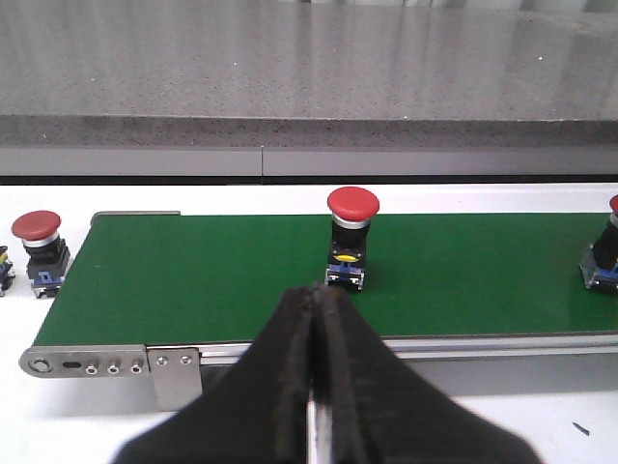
**Question:** The red button located at (352, 203) — depth (metres)? Number only.
**Answer:** 0.339

**Question:** width of the red button located at (352, 203) (metres)? Number only.
**Answer:** 0.037

